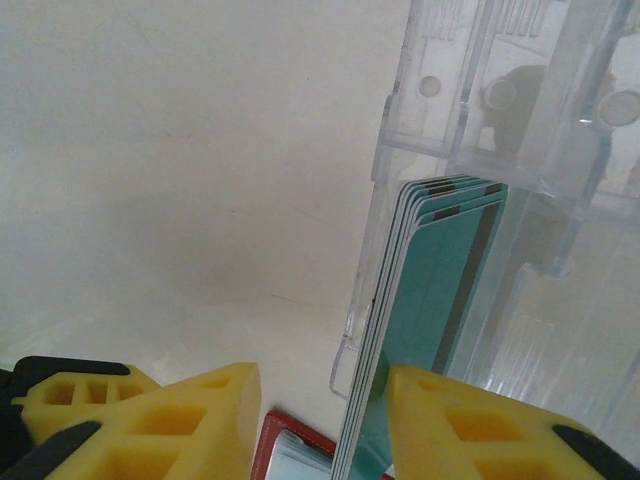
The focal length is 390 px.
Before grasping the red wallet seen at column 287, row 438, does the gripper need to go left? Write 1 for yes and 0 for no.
1

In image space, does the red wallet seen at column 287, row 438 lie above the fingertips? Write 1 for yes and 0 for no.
0.

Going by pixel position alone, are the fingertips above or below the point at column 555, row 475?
Above.

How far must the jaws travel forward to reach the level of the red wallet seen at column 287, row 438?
6.8 centimeters.

